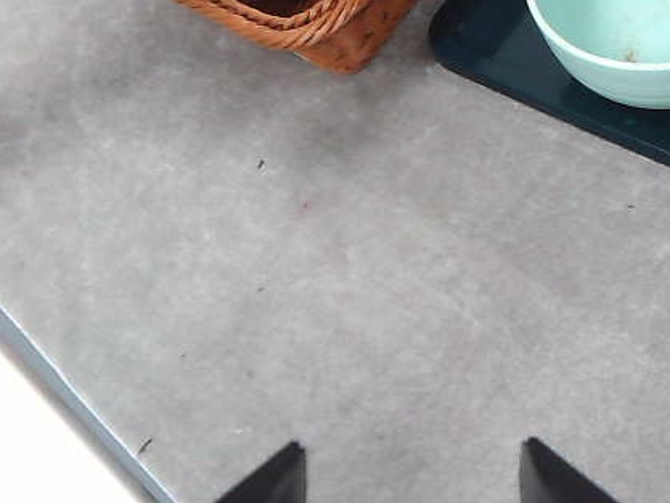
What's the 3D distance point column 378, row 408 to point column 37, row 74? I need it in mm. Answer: About 360 millimetres
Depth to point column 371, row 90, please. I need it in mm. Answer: About 400 millimetres
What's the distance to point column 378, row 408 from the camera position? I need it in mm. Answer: About 312 millimetres
